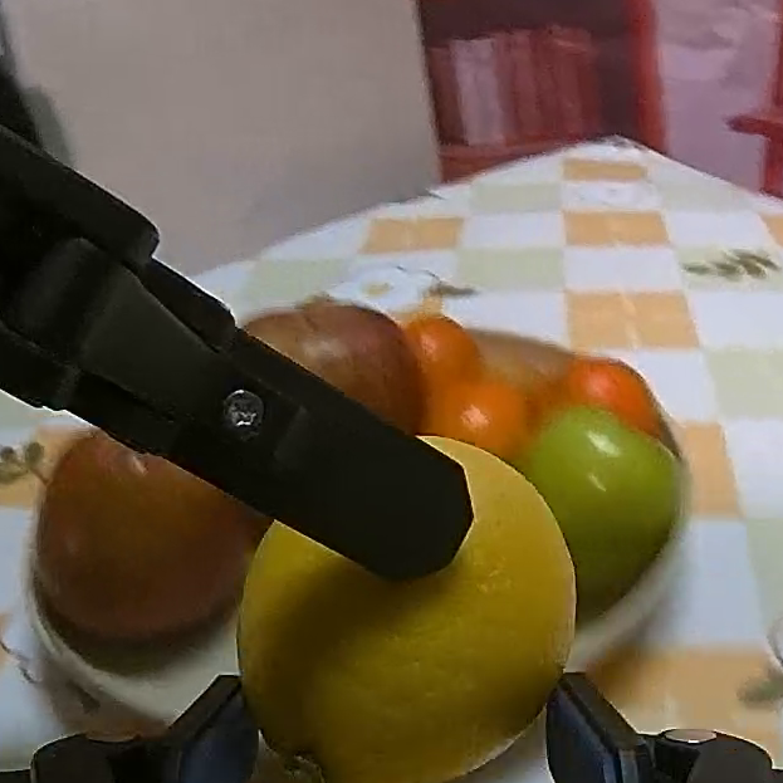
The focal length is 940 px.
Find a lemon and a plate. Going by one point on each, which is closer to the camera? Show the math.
Lemon: at (378, 684), depth ≈ 12.0 cm
Plate: at (608, 634), depth ≈ 21.0 cm
Comparison: 12.0 < 21.0
Answer: lemon
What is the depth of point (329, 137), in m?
1.171
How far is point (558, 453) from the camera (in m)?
0.237
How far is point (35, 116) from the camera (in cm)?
122.9
